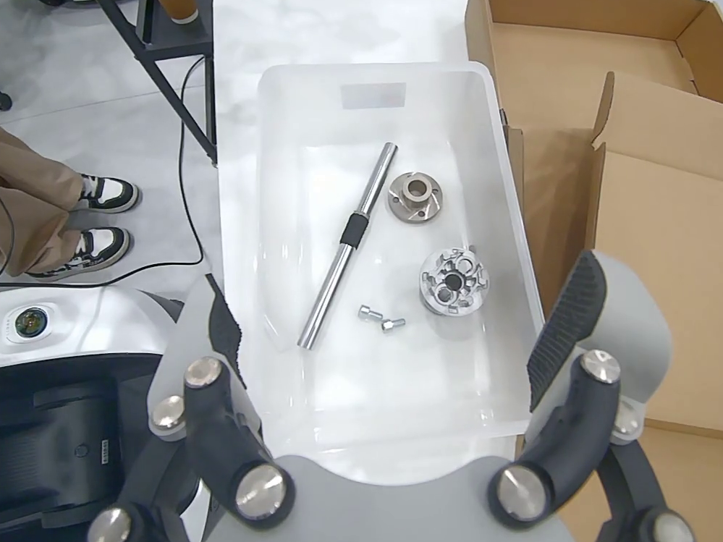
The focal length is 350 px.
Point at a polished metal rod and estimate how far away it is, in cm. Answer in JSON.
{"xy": [331, 283], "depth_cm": 32.2}
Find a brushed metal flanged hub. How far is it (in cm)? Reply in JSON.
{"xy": [416, 197], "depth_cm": 33.9}
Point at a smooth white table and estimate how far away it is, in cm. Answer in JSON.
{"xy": [331, 16], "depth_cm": 45.3}
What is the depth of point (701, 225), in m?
0.278
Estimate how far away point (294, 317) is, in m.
0.315
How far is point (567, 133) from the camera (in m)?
0.325
